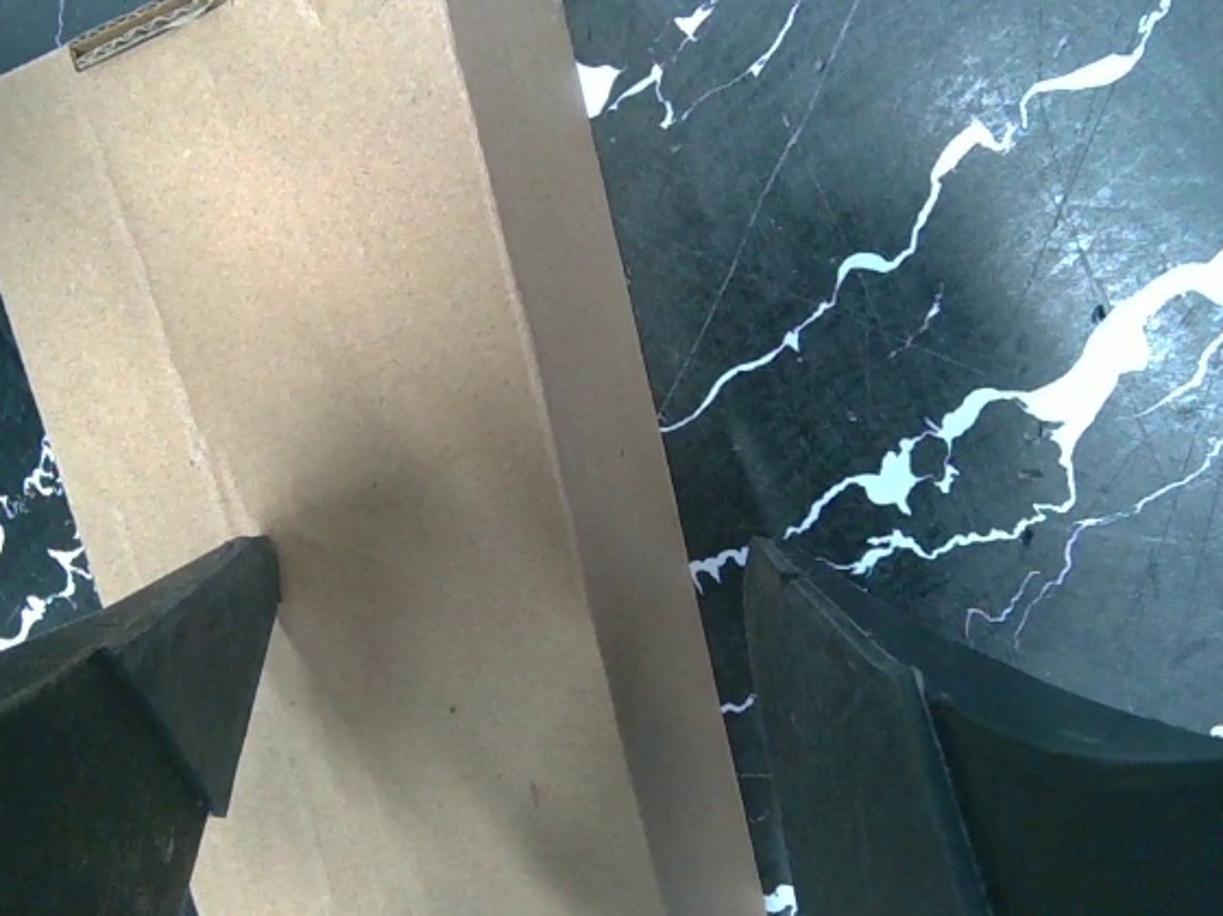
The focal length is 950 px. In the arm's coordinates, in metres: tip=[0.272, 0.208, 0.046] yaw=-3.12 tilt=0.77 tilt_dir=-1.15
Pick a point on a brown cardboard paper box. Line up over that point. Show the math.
Brown cardboard paper box: pixel (286, 190)
Going straight down, the gripper lands at: (505, 557)
Error right in the picture ≈ -0.026 m
Error up in the picture ≈ 0.056 m
Picture right, in the arm's axes = (cos(yaw), sin(yaw)) = (cos(-3.12), sin(-3.12)) = (-1.000, -0.022)
Picture up, in the arm's axes = (-sin(yaw), cos(yaw)) = (0.022, -1.000)
Move = error right * picture right + error up * picture up = -0.026 * (-1.000, -0.022) + 0.056 * (0.022, -1.000) = (0.027, -0.055) m
Goal = tip + move = (0.272, 0.208) + (0.027, -0.055) = (0.299, 0.153) m
Distance to move = sqrt(0.027^2 + (-0.055)^2) = 0.061 m
Lined up before the move (within 0.02 m)? 0.061 >= 0.02, so no
